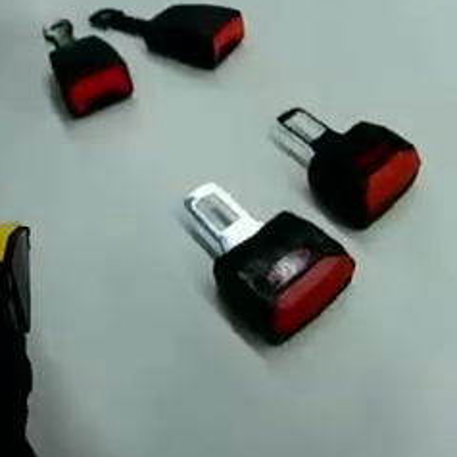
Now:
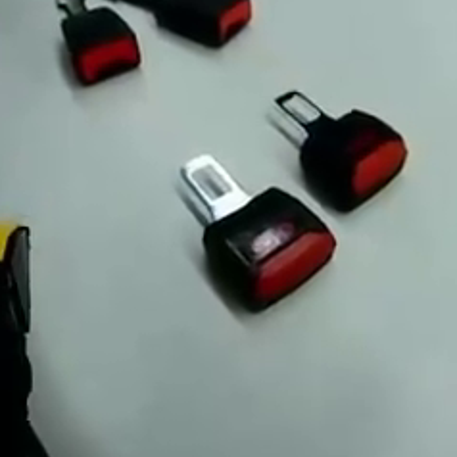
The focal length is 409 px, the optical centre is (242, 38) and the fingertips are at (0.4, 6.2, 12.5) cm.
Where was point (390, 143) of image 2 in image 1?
[402, 153]
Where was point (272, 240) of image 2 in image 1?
[287, 268]
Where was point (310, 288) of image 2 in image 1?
[330, 315]
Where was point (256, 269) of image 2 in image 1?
[273, 301]
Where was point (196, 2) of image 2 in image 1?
[187, 23]
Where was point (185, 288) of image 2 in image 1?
[199, 324]
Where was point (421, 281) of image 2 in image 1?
[443, 294]
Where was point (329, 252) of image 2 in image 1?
[348, 275]
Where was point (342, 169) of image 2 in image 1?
[353, 186]
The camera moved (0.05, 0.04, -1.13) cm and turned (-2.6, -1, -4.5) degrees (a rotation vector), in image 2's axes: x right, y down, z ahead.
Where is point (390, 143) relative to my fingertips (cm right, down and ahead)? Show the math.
Same point in image 1: (402, 153)
Lens distortion: too large to triangulate
Depth ~ 21.4 cm
Right of the camera ~ 8.3 cm
Down from the camera ~ 5.9 cm
From the fingertips = (right, down, depth) - fingertips = (8.3, 5.9, 21.4) - (0.4, 6.2, 12.5) = (7.9, -0.3, 8.9) cm
Would the fingertips close on that exact spot? no
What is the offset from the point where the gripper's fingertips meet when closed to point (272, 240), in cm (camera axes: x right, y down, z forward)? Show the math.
Same point in image 1: (287, 268)
Lens distortion: too large to triangulate
Depth ~ 16.6 cm
Right of the camera ~ 1.3 cm
Down from the camera ~ 9.0 cm
From the fingertips = (right, down, depth) - fingertips = (1.3, 9.0, 16.6) - (0.4, 6.2, 12.5) = (0.9, 2.8, 4.1) cm
Would the fingertips close on that exact spot? no
